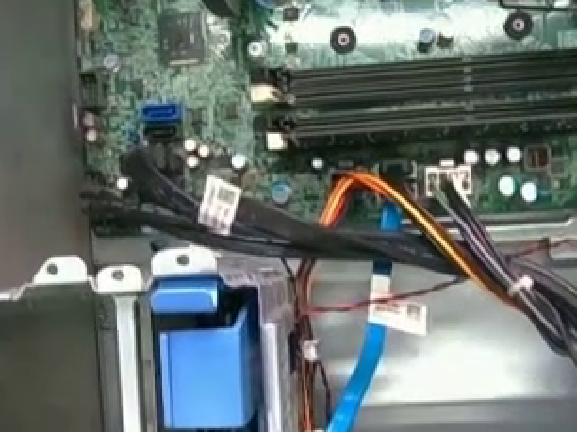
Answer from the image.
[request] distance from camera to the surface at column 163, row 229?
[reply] Around 0.289 metres
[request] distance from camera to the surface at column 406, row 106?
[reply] Around 0.330 metres
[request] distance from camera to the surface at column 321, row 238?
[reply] Around 0.269 metres
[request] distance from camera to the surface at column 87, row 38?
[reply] Around 0.350 metres
